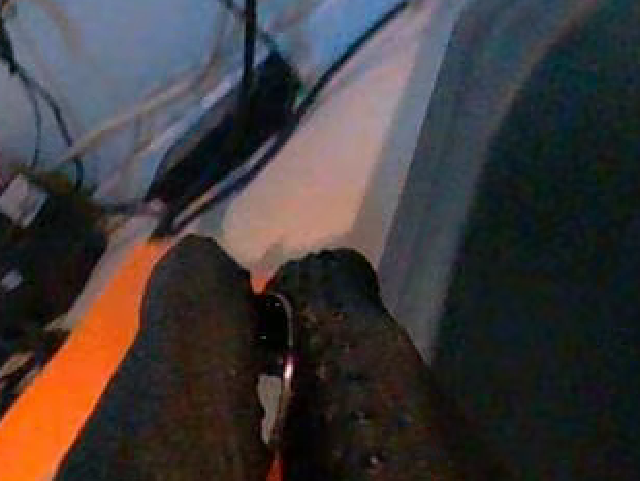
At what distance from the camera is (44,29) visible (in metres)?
0.591

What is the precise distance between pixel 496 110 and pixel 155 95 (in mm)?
330

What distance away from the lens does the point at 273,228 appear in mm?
453

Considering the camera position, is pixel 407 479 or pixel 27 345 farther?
pixel 27 345

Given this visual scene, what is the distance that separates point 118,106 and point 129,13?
101 mm

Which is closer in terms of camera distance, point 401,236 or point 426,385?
point 426,385

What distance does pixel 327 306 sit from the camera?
84mm

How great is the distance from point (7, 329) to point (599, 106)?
19.96 inches

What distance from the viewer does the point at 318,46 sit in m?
0.535

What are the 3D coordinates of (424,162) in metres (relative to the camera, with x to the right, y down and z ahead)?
(0.044, -0.034, 0.369)

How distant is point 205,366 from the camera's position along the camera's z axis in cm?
7.0

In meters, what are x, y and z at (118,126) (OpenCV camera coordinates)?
(-0.164, -0.091, 0.654)

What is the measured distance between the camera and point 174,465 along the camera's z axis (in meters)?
0.061

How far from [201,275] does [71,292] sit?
24.83 inches

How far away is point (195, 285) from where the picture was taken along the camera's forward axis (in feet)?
0.273

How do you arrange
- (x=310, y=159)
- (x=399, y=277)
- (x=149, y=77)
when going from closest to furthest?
(x=399, y=277) < (x=310, y=159) < (x=149, y=77)

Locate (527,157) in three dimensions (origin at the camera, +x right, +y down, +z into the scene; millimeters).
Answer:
(81, -33, 347)

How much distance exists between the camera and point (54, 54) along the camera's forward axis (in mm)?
610

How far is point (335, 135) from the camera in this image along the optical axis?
47.1 cm

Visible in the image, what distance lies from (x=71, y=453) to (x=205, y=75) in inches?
21.20

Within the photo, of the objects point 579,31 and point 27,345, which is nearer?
point 579,31

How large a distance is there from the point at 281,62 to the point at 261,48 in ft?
0.056

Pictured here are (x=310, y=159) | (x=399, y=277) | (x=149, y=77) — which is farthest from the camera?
(x=149, y=77)
